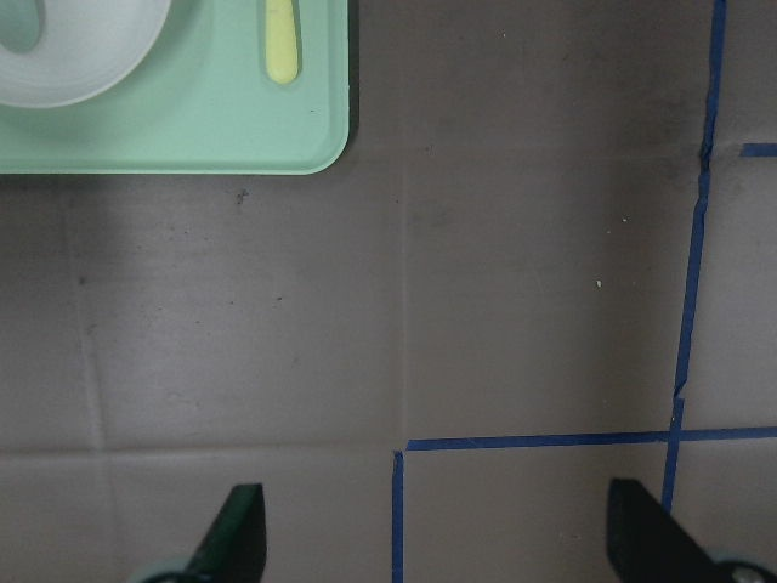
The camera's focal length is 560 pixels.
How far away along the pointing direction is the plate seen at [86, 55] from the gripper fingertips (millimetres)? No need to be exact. 252
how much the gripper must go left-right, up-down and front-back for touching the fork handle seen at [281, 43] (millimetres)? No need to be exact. left by 90; up by 210; forward by 255
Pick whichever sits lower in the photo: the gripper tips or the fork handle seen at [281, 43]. the gripper tips
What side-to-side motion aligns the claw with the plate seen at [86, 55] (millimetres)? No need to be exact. left by 227
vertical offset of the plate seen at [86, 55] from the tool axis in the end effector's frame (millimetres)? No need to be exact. up by 202
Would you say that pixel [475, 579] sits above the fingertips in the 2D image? no
